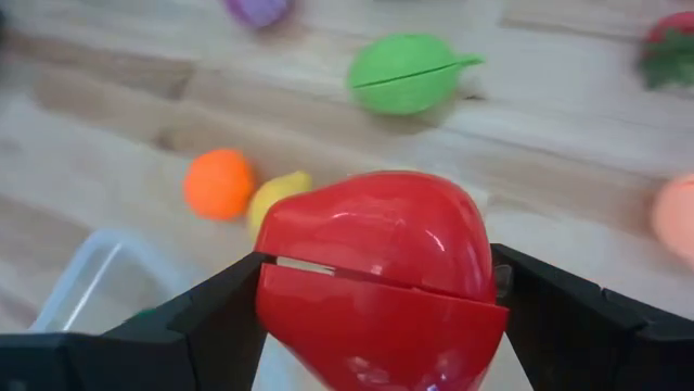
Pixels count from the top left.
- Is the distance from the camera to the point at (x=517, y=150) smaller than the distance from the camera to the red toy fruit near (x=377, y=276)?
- No.
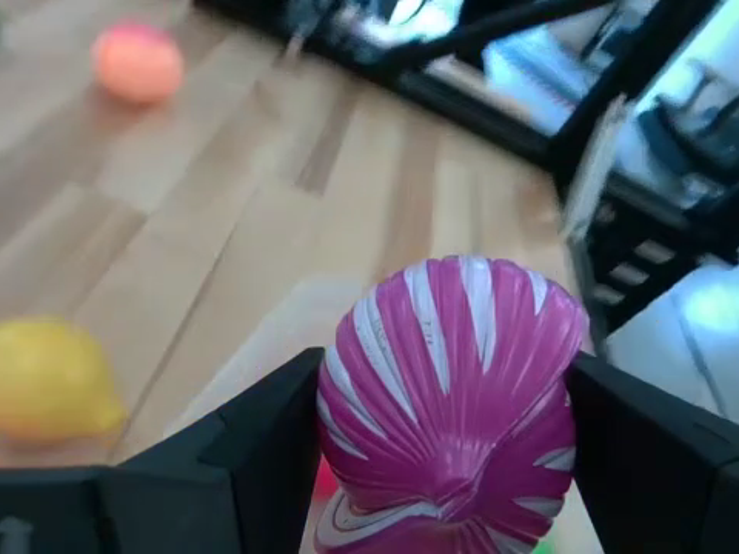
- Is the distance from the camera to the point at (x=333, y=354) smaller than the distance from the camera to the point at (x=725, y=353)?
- Yes.
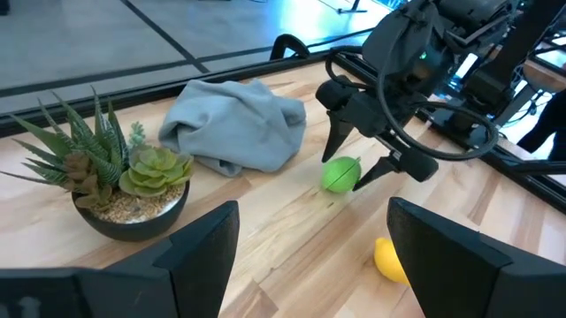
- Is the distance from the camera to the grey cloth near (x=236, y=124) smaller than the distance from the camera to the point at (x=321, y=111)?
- Yes.
